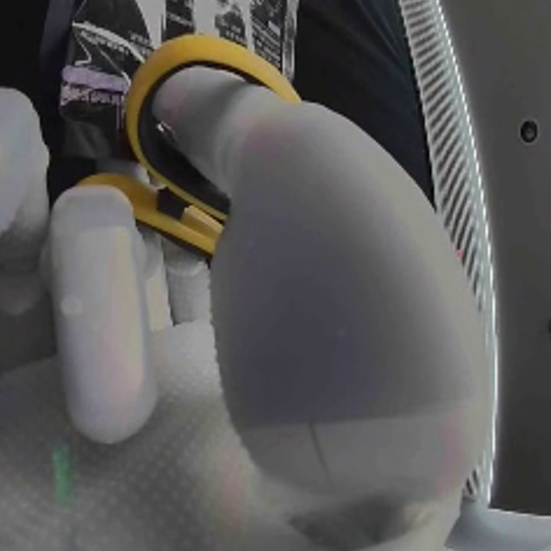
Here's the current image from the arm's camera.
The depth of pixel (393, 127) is 1.252 m.
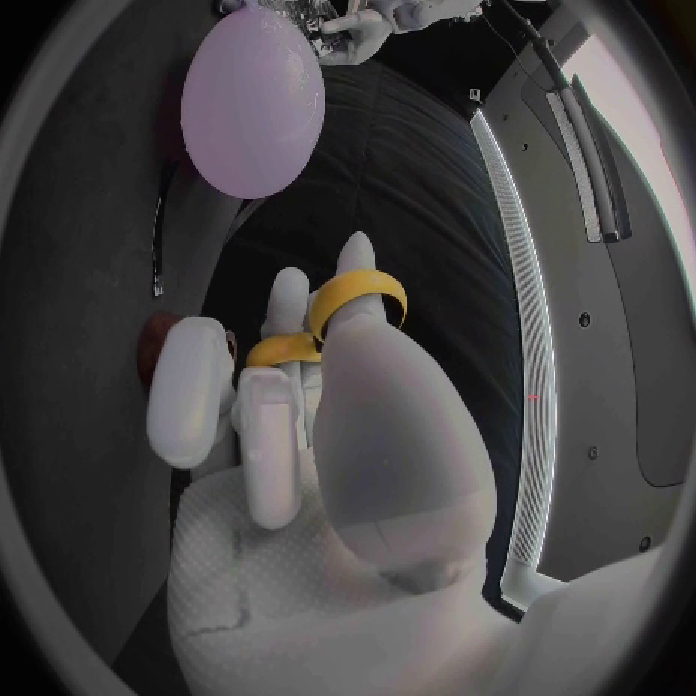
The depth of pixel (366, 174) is 0.905 m.
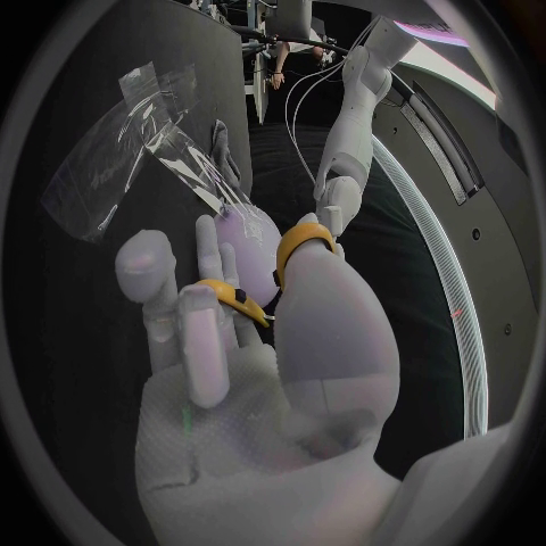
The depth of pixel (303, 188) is 1.266 m.
